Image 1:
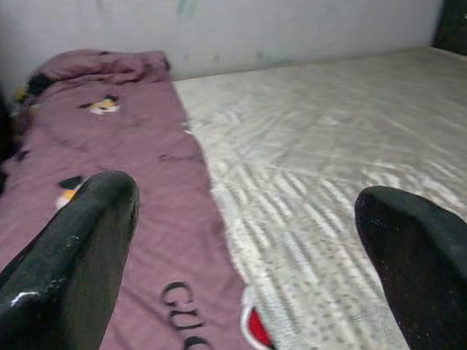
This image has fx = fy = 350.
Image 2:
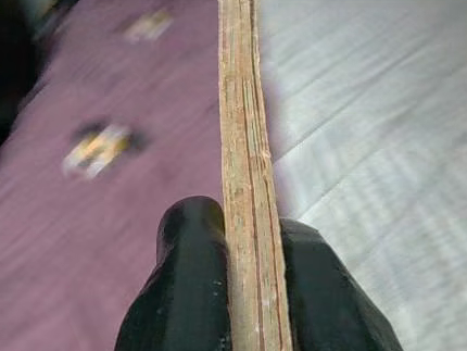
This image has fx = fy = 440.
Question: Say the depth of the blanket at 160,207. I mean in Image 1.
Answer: Looks like 647 mm.

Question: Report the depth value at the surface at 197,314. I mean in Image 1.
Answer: Roughly 449 mm from the viewpoint.

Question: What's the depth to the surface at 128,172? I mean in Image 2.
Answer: Approximately 594 mm.

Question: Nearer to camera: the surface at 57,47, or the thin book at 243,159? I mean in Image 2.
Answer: That's the thin book at 243,159.

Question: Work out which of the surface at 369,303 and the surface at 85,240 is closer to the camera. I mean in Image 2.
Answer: The surface at 369,303 is in front.

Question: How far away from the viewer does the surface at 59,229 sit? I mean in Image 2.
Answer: The camera is 517 mm from the surface at 59,229.

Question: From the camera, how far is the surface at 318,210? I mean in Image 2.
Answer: Close to 542 mm.

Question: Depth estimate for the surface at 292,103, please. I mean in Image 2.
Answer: Roughly 746 mm.

